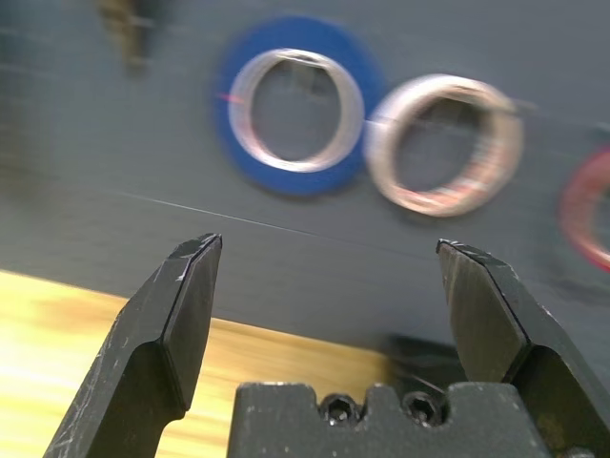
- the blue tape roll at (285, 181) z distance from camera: 23 cm.
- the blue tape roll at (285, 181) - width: 8 cm.
